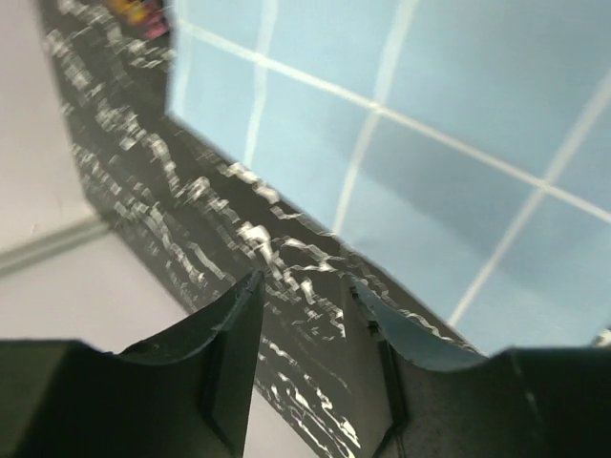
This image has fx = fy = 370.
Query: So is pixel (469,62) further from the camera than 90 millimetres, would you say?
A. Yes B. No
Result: A
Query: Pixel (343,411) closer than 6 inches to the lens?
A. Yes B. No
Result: B
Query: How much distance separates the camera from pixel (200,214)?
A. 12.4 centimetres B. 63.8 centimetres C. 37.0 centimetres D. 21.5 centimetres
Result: C
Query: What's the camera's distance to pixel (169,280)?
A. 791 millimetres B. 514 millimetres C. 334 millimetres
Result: B
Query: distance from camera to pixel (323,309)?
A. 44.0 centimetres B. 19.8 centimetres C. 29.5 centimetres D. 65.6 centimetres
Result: C
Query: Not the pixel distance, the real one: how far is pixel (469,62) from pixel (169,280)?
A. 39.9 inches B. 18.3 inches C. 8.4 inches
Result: B
